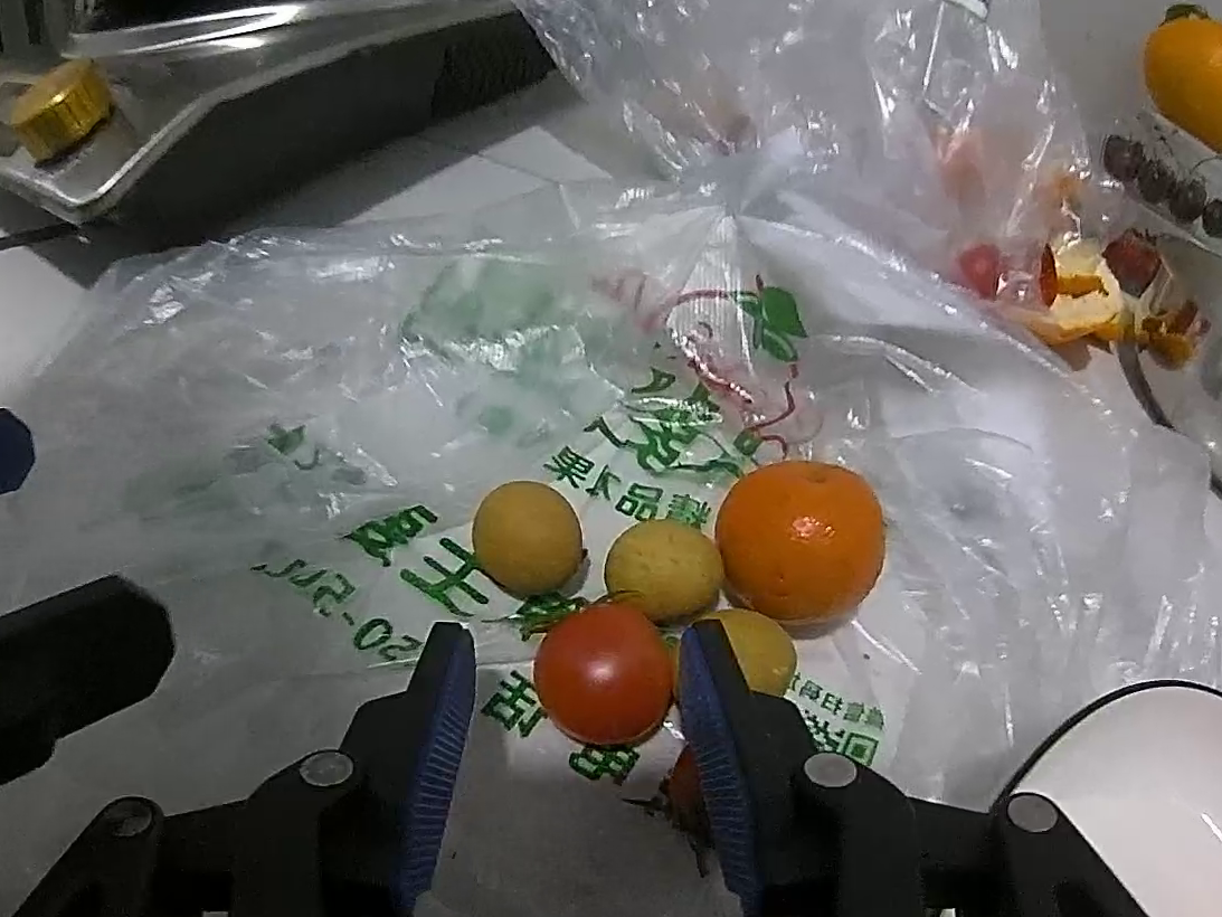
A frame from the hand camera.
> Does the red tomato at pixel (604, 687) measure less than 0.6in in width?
no
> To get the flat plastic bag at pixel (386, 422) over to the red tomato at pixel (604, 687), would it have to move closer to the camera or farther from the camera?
closer
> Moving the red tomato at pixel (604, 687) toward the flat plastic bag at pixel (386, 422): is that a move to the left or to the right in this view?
left
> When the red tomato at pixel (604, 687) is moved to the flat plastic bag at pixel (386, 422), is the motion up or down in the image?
up
